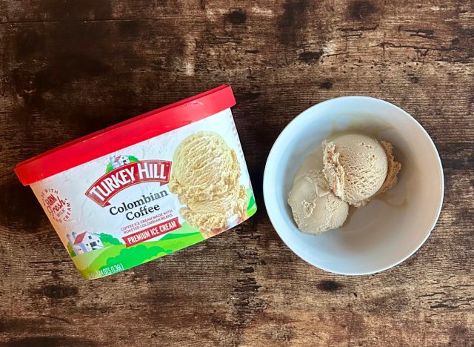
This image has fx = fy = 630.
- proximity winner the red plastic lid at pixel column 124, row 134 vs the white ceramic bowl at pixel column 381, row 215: The red plastic lid.
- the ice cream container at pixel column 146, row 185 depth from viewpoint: 50.2 cm.
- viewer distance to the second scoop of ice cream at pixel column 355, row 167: 53.4 cm.
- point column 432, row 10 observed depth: 56.8 cm.
